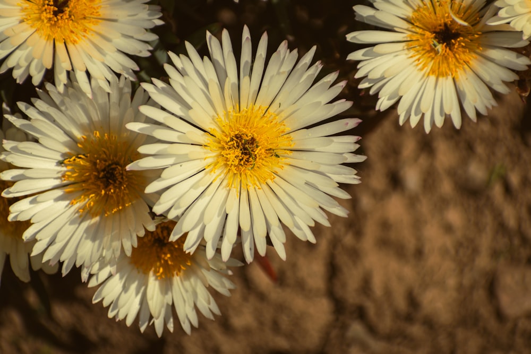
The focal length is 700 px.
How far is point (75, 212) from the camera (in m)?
0.15
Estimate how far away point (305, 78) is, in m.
0.14
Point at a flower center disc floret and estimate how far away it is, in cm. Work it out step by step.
Pixel: (249, 145)
Edge pixels: (229, 187), (271, 112)
Size in pixels = √((271 - 229)² + (187 - 112)²) = 86 px
Real size ≈ 1.8 cm
Depth = focal length · real size / size in pixels = 700 · 1.8 / 86 = 14.7 cm
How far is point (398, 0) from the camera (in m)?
0.15
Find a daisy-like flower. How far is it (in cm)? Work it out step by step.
Pixel: (247, 146)
Edge pixels: (170, 52), (314, 240)
Size in pixels = √((314 - 170)² + (240 - 52)²) = 237 px
Real size ≈ 4.8 cm
Depth = focal length · real size / size in pixels = 700 · 4.8 / 237 = 14.2 cm
